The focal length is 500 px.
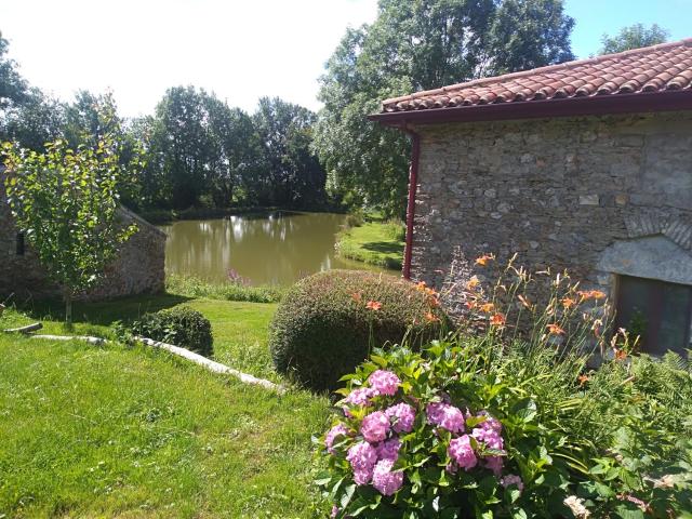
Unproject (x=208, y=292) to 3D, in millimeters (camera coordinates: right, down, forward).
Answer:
(-4702, 1125, 16891)

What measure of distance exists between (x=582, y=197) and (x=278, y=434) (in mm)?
4284

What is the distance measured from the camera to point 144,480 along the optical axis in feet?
11.3

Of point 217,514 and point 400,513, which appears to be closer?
point 400,513

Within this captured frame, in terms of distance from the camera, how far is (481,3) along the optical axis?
67.5ft

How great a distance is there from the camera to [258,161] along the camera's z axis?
53.1 metres

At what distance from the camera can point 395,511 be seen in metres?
2.42

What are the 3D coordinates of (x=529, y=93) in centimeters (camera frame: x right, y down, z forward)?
(209, -189, 564)

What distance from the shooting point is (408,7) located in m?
20.9

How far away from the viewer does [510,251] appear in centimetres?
626

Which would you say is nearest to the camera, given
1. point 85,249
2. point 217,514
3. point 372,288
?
point 217,514

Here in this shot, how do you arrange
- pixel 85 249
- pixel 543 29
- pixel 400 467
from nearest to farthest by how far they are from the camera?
1. pixel 400 467
2. pixel 85 249
3. pixel 543 29

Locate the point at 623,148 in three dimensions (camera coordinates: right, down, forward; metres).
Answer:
(3.06, -1.22, 5.46)

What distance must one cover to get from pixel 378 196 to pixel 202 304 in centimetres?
996

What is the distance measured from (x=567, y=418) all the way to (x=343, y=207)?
51.1m

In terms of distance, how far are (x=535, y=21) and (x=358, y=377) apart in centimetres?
2153

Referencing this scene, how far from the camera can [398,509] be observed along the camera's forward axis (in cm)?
245

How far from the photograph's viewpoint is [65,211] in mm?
7500

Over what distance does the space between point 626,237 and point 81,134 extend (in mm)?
7950

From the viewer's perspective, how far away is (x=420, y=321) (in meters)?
5.17

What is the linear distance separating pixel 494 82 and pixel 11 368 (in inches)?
271

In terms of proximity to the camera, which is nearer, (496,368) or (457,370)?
(457,370)

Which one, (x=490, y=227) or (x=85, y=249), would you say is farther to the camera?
(x=85, y=249)
